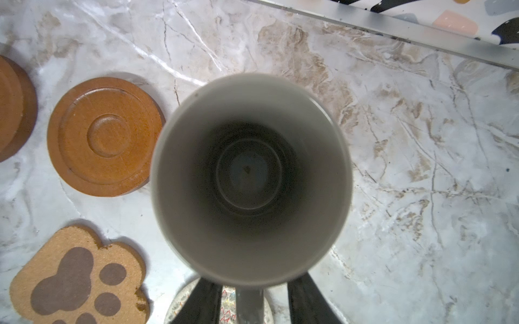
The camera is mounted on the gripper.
**Question:** Can you tell me the distance from the gripper's fingers to the wooden disc at column 105, row 123? Tell me briefly.
**Answer:** The fingertips are 19.2 cm from the wooden disc at column 105, row 123.

